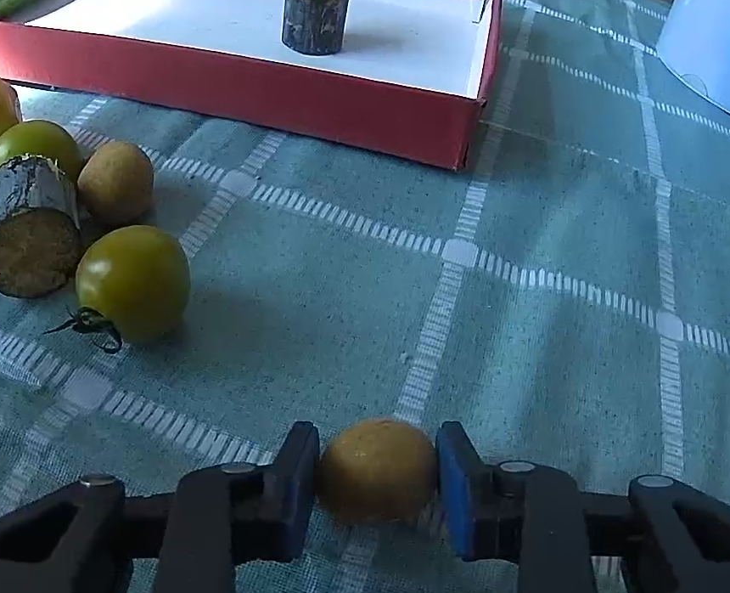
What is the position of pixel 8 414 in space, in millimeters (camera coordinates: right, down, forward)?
(-102, 34, 160)

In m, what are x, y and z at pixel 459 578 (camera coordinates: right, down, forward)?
(0.024, 0.072, 0.151)

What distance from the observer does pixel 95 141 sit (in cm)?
25.2

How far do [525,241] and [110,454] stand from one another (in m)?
0.17

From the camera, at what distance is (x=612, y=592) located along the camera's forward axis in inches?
5.49

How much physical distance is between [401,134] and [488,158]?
49 millimetres

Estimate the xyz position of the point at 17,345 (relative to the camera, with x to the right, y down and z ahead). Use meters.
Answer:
(-0.108, 0.016, 0.177)

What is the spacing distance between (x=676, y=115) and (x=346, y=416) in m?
0.32

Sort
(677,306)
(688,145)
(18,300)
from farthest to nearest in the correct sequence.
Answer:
(688,145), (677,306), (18,300)

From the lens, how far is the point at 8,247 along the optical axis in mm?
176

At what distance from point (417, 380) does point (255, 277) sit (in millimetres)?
65

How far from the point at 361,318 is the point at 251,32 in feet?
0.68

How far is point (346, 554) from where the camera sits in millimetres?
150

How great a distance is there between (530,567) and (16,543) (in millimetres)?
66

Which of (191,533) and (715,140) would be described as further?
(715,140)

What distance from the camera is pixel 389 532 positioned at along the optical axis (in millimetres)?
157

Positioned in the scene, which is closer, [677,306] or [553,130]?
[677,306]

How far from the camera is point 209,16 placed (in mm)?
343

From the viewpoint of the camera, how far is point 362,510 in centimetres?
13.2

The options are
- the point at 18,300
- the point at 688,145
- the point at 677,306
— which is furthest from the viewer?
the point at 688,145

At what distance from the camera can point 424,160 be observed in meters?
0.27

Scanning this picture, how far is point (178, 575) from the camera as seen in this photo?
0.07m
